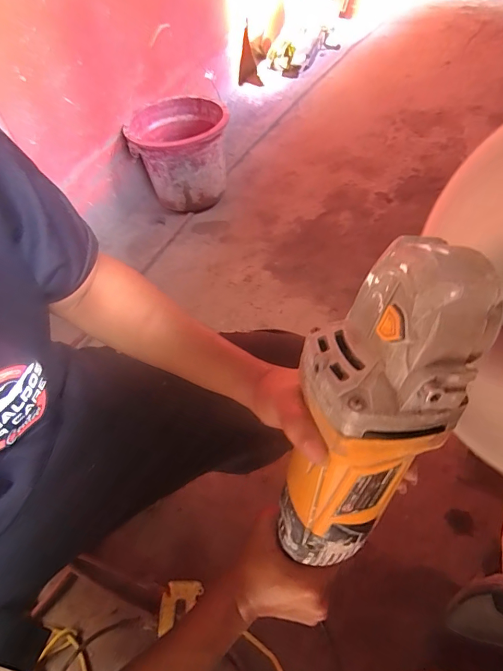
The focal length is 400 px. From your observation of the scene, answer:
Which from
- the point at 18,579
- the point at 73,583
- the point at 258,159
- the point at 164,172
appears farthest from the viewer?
the point at 258,159

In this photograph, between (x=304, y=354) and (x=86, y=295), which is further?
(x=86, y=295)

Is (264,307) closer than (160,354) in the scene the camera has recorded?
No

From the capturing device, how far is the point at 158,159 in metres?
1.030

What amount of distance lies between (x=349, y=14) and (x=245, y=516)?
253.9cm

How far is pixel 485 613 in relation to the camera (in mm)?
502

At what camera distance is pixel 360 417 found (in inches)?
8.68

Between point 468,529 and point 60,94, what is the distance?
3.832 feet

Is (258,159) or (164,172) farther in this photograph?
(258,159)

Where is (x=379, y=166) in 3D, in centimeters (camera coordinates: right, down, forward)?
(41.6, -55.0, 129.6)

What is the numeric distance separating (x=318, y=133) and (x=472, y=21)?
1.488 metres

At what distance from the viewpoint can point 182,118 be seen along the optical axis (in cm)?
116.9

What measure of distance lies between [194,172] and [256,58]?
0.954m

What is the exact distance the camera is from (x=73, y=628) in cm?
60.0

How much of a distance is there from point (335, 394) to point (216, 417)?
0.245 metres

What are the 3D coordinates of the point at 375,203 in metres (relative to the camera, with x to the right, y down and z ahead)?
(0.368, -0.392, 1.180)

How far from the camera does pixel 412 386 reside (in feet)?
0.705

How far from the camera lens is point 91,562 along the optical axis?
2.108ft

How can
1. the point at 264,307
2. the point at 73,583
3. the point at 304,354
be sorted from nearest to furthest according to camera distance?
1. the point at 304,354
2. the point at 73,583
3. the point at 264,307

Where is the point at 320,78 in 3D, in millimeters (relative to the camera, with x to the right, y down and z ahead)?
(294, -1094, 1698)

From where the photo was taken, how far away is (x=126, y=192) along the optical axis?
114.6 centimetres

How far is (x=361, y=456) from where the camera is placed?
243mm

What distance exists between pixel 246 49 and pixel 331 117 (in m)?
0.495
